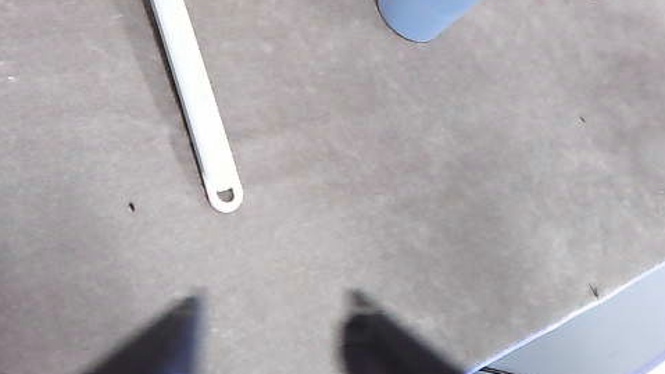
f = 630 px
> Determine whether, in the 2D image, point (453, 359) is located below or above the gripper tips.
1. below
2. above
1. below
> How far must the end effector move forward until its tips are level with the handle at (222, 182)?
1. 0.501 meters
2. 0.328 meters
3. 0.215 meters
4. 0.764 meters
3. 0.215 meters
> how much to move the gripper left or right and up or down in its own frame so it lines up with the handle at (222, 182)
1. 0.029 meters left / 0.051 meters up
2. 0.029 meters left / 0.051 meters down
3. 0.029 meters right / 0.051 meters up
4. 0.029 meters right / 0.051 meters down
2. 0.029 meters left / 0.051 meters down
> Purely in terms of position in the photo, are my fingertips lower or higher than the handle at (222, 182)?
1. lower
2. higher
1. lower
